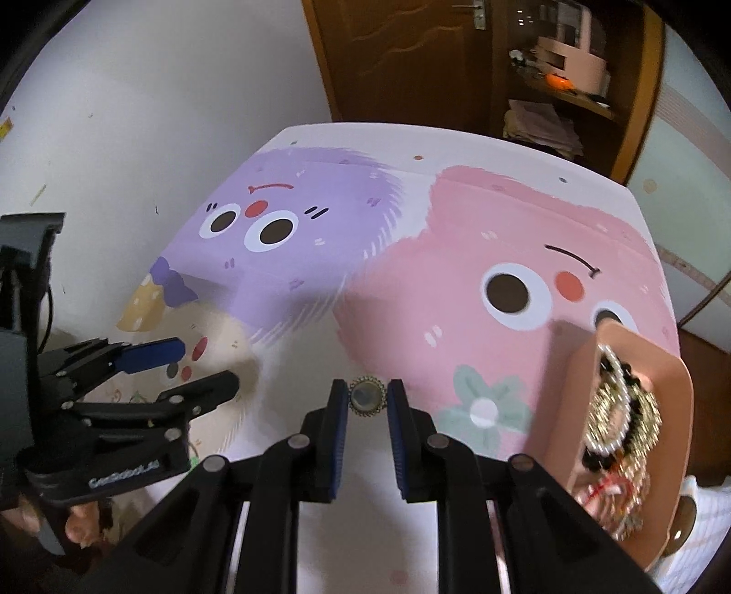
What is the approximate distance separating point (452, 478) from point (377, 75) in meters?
1.530

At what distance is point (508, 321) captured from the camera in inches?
8.03

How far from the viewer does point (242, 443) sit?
18.3 centimetres

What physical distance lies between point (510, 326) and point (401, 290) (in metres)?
0.095

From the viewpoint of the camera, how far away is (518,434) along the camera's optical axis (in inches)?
6.35

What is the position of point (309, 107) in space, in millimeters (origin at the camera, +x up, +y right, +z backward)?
(1038, -285, -1097)

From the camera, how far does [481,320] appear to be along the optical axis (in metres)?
0.208

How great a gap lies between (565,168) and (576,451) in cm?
40.0

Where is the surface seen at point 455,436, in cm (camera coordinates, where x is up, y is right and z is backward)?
(-8.1, 6.0, -16.9)

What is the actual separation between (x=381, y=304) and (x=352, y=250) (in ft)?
0.223

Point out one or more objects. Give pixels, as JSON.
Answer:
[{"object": "tray", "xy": [681, 393]}]

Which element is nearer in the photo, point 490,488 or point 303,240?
point 490,488

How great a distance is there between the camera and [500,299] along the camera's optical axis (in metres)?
0.215

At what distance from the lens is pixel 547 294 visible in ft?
0.690

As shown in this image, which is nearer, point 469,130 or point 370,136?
point 370,136

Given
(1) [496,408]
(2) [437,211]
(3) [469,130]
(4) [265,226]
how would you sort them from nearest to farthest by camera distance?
(1) [496,408], (2) [437,211], (4) [265,226], (3) [469,130]

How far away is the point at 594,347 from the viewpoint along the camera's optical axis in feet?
0.458

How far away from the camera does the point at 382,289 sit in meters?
0.234
